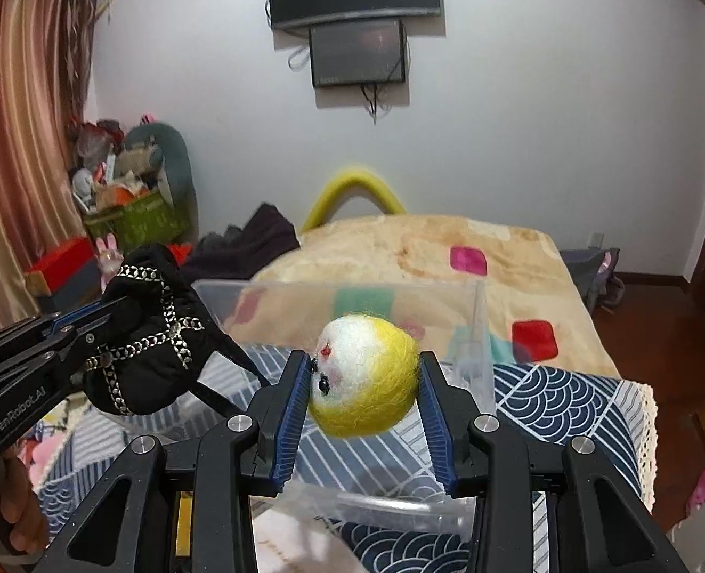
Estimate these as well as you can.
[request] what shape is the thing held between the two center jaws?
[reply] Roughly round, like a ball
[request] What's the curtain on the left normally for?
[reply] It's used to cover a window for privacy and to block light.
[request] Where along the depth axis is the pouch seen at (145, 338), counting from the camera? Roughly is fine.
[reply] 0.17 metres
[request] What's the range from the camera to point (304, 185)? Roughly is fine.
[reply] 1.53 metres
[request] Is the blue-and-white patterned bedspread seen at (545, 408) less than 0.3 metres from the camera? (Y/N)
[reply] Y
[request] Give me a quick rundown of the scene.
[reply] A black gripper is holding a fuzzy yellow and white item in front of a clear plastic container in a bedroom. A second gripper on the left holds a black bag with silver chain trim. Behind them are patterned fabrics, a pale wall with dark screen-like panels, and a cluttered pile by the curtain.
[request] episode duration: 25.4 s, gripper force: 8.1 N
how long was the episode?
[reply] 25.4 s
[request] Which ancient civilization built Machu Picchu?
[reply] The Inca civilization built Machu Picchu in the 15th century.
